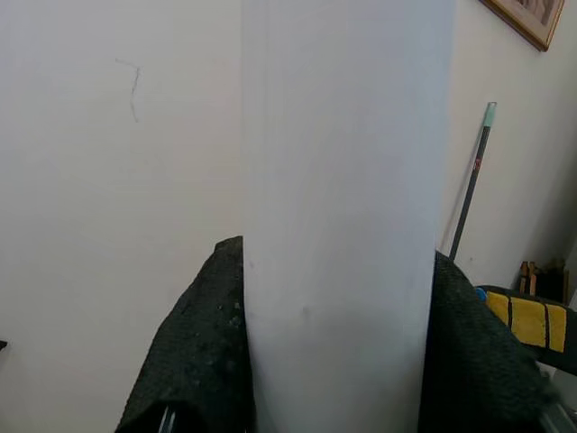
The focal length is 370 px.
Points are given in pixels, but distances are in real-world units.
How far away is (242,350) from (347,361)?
0.058ft

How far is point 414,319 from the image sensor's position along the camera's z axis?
0.062 m

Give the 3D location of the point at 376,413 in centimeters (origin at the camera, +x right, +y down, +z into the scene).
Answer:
(1.5, 3.4, 6.3)

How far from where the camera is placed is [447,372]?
0.202 ft

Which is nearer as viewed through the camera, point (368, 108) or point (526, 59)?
point (368, 108)

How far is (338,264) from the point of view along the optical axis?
5.8 cm

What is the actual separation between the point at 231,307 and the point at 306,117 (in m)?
0.035

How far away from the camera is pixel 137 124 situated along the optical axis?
56.2cm

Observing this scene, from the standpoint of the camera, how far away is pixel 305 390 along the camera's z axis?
6.2 centimetres

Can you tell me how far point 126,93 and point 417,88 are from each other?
1.892 feet

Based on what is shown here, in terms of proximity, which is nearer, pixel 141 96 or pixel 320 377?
pixel 320 377

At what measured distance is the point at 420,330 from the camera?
0.064 meters

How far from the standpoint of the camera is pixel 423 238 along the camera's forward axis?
0.061 meters

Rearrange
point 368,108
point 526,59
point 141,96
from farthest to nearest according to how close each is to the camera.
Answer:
1. point 526,59
2. point 141,96
3. point 368,108

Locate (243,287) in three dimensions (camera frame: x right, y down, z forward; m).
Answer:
(-0.009, 0.014, 0.069)

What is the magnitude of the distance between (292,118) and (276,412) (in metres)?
0.050

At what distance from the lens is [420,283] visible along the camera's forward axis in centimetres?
6.2

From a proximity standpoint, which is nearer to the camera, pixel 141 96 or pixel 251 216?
pixel 251 216

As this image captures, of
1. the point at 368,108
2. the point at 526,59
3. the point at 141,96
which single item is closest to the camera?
the point at 368,108

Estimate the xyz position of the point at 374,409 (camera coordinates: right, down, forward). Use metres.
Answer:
(0.014, 0.033, 0.063)

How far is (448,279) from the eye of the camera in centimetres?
7.1
